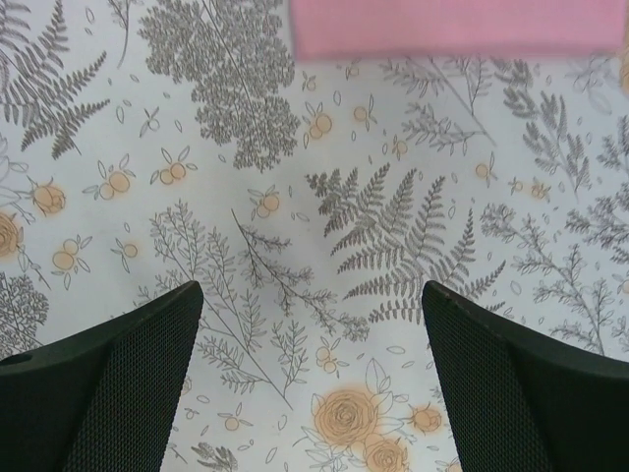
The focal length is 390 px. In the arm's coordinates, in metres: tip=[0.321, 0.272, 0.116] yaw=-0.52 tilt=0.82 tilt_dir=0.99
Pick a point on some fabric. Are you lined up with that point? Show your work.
Fabric: pixel (321, 187)
Spot straight below the gripper: (302, 262)
Error right in the picture ≈ 0.013 m
Error up in the picture ≈ 0.048 m
Picture right, in the arm's axes = (cos(yaw), sin(yaw)) = (cos(-0.52), sin(-0.52)) = (0.868, -0.497)
Picture up, in the arm's axes = (-sin(yaw), cos(yaw)) = (0.497, 0.868)
Move = error right × picture right + error up × picture up = 0.013 × (0.868, -0.497) + 0.048 × (0.497, 0.868) = (0.035, 0.035) m
New position = tip + move = (0.321, 0.272) + (0.035, 0.035) = (0.356, 0.307) m
Length of the move = √(0.035² + 0.035²) = 0.049 m
Lined up (within 0.02 m)? 0.049 ≥ 0.02, so no
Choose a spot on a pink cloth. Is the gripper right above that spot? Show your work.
Pink cloth: pixel (330, 29)
Spot straight below the gripper: (302, 262)
Error right in the picture ≈ 0.017 m
Error up in the picture ≈ 0.145 m
Picture right, in the arm's axes = (cos(yaw), sin(yaw)) = (cos(-0.52), sin(-0.52)) = (0.868, -0.497)
Picture up, in the arm's axes = (-sin(yaw), cos(yaw)) = (0.497, 0.868)
Move = error right × picture right + error up × picture up = 0.017 × (0.868, -0.497) + 0.145 × (0.497, 0.868) = (0.087, 0.117) m
New position = tip + move = (0.321, 0.272) + (0.087, 0.117) = (0.408, 0.389) m
Length of the move = √(0.087² + 0.117²) = 0.146 m
Lined up (within 0.02 m)? 0.146 ≥ 0.02, so no
